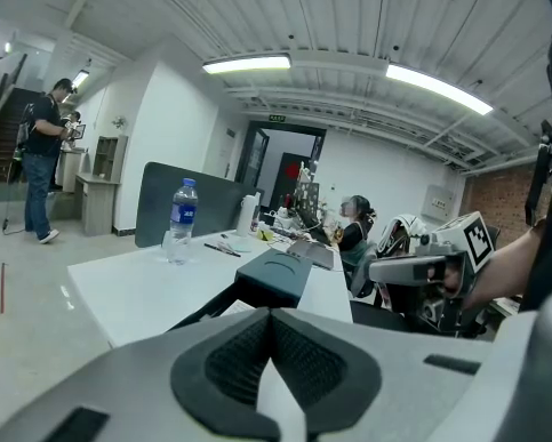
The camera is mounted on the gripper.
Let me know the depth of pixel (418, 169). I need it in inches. approximately 116.1 inches
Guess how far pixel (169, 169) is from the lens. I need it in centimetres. approximately 40.3 centimetres
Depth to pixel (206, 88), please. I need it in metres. approximately 2.405 metres
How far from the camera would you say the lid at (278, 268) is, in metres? approximately 0.429 metres
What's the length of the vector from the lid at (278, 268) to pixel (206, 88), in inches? approximately 130.5 inches
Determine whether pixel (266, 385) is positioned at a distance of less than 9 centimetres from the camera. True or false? false
